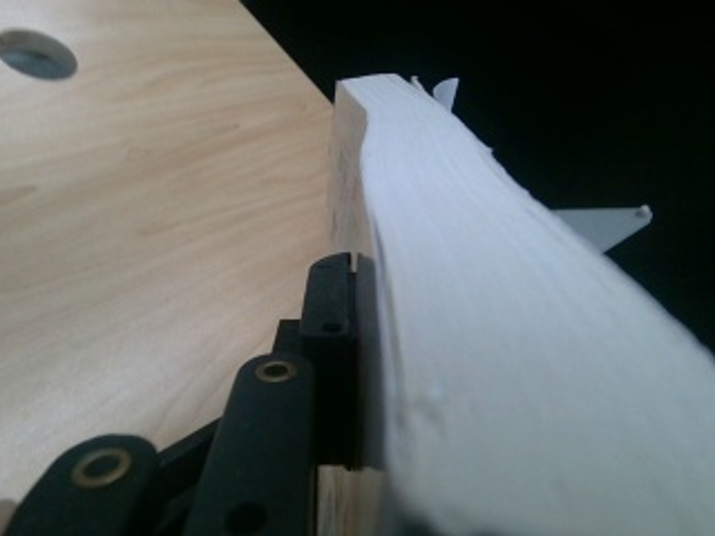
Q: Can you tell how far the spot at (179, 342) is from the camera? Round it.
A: Around 11 inches
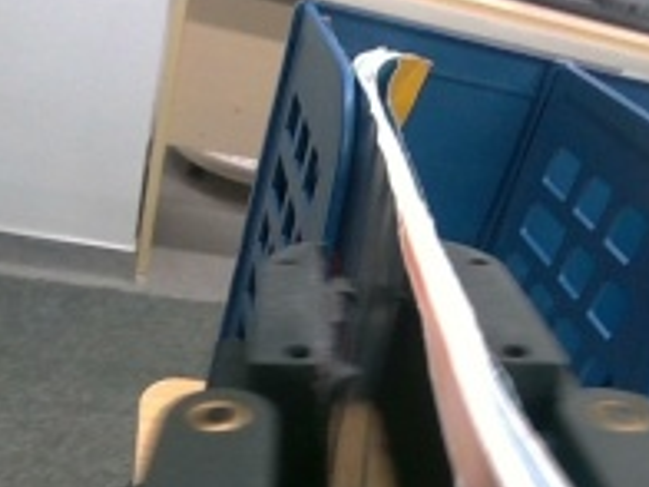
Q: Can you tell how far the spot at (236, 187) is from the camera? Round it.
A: Around 81 inches
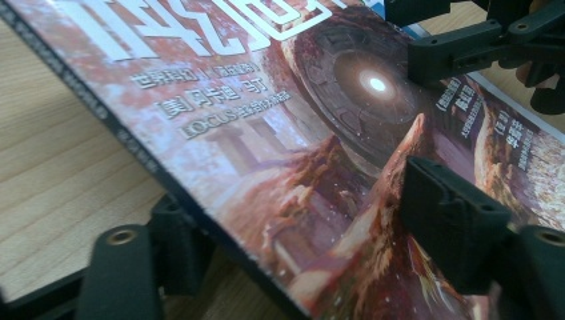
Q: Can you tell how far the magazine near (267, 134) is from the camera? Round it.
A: Around 3 inches
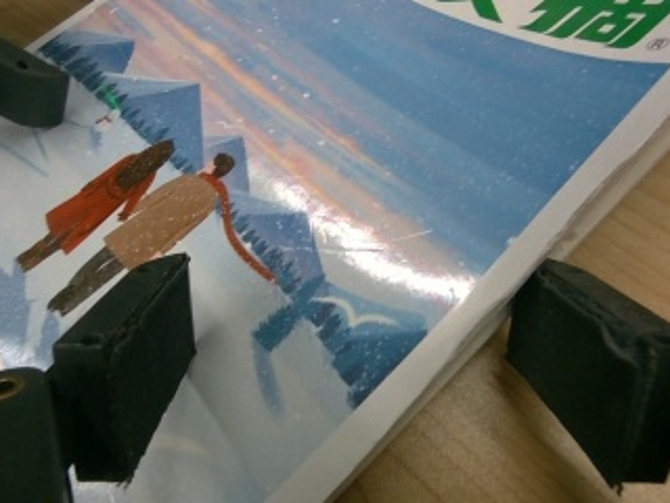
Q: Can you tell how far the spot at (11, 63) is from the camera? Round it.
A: Around 5 inches
